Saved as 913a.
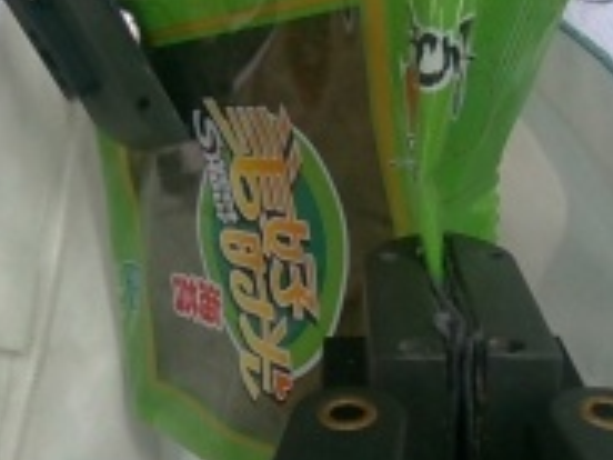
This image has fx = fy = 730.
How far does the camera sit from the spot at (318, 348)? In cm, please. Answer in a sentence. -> The spot at (318, 348) appears at a camera distance of 13.9 cm.
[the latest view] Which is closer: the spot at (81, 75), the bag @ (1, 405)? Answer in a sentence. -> Between the spot at (81, 75) and the bag @ (1, 405), the one that comes first in depth is the spot at (81, 75).
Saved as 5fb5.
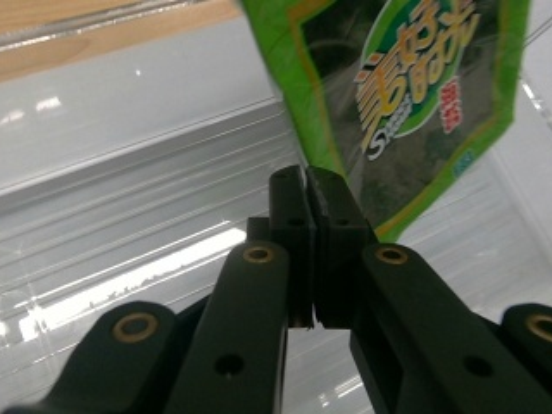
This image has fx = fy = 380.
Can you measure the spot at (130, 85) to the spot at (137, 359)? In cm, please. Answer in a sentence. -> Between the spot at (130, 85) and the spot at (137, 359), the distance is 15.9 cm.
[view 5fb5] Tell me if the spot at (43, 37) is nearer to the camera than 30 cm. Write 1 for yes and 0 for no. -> 1
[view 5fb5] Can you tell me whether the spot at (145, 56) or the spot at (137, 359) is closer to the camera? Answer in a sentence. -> Comparing the spot at (145, 56) with the spot at (137, 359), the nearer to the camera is the spot at (137, 359).
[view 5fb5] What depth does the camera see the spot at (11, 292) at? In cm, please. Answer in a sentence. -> The camera's distance to the spot at (11, 292) comes out to 14.9 cm.
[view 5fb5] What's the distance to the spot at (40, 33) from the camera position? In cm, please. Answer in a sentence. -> The camera sees the spot at (40, 33) at a depth of 20.4 cm.
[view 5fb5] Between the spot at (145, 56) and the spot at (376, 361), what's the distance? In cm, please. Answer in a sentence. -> As the crow flies, the spot at (145, 56) to the spot at (376, 361) is 17.7 cm.
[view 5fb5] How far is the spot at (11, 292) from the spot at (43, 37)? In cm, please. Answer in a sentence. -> The distance from the spot at (11, 292) to the spot at (43, 37) is 14.0 cm.
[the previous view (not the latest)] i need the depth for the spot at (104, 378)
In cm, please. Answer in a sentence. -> From where the picture was taken, the spot at (104, 378) is about 21.9 cm away.
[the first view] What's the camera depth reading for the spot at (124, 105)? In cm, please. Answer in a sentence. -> By my estimate, the spot at (124, 105) is 15.1 cm from the camera.
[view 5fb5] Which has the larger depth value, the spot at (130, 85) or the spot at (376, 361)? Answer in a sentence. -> Between the spot at (130, 85) and the spot at (376, 361), the one lying at greater depth is the spot at (130, 85).
